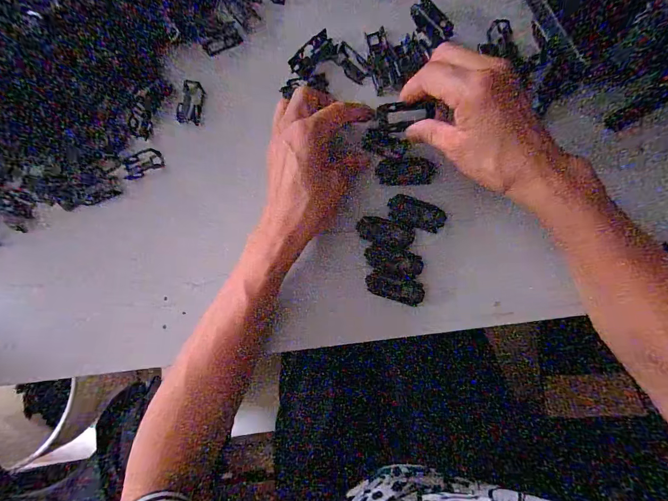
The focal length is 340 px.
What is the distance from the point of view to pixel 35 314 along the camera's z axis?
404mm

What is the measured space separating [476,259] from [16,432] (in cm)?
98.7

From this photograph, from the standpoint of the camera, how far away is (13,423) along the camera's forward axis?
72.6 centimetres

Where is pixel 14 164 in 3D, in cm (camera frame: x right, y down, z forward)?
(-32.4, -8.8, 34.8)

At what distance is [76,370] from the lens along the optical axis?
45.0 cm

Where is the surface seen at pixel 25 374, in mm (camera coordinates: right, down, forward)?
(-369, 148, 410)

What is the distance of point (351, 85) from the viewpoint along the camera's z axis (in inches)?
12.75

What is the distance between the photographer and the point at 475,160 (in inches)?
9.64

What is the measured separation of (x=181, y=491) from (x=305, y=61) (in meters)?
0.362

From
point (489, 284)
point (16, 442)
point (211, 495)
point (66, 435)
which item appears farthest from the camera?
point (16, 442)

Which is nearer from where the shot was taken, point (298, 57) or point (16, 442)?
point (298, 57)

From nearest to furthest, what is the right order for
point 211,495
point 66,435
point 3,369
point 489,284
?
point 211,495 < point 489,284 < point 3,369 < point 66,435

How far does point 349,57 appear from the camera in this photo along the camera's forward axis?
32.7 cm

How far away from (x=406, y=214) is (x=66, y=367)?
0.467m

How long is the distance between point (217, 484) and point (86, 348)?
1.073 feet

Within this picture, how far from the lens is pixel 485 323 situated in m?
0.308

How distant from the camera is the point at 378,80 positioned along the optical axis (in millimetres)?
320

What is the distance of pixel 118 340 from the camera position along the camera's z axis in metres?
0.476

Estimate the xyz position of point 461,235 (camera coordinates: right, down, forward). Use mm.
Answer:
(115, -13, 309)

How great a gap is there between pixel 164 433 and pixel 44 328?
28.8 centimetres

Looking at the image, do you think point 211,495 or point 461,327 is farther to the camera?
point 461,327

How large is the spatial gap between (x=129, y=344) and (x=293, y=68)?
426mm

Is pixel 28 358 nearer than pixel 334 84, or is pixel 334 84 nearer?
pixel 334 84
